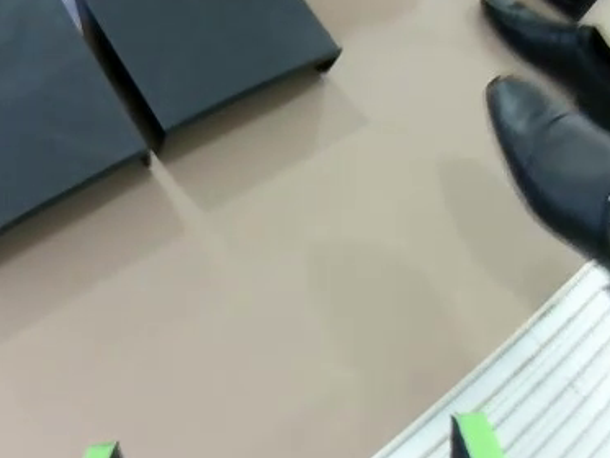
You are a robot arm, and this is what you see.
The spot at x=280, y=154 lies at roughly 0.617 m from the camera.
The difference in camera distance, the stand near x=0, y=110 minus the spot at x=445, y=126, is -0.174 m.
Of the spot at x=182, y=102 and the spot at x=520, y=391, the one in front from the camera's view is the spot at x=182, y=102.
